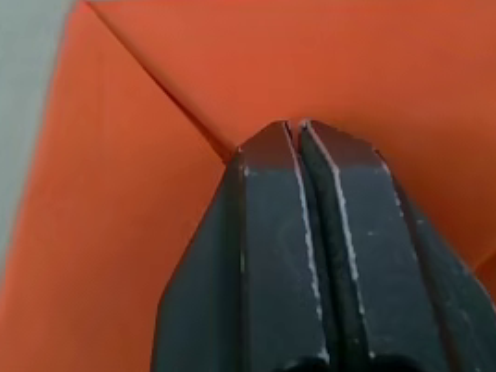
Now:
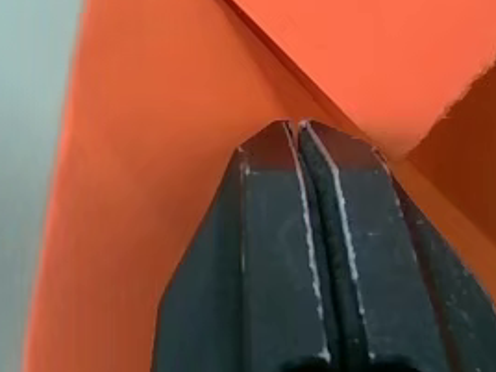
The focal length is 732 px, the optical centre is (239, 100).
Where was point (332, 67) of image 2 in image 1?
out of view
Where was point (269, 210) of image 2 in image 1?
on the gripper
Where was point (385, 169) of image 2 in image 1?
on the gripper
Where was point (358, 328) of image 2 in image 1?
on the gripper
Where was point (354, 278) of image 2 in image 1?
on the gripper
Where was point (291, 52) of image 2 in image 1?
out of view
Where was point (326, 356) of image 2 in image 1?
on the gripper
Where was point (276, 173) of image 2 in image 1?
on the gripper
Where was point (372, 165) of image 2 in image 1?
on the gripper
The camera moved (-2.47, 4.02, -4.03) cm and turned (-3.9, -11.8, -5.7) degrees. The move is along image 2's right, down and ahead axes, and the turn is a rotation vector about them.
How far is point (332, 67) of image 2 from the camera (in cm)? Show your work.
In image 1: out of view, so can't triangulate
Estimated depth ≈ 10.5 cm
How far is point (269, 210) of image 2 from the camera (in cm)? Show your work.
In image 1: it moves with the camera, so can't triangulate
Estimated depth ≈ 6.8 cm
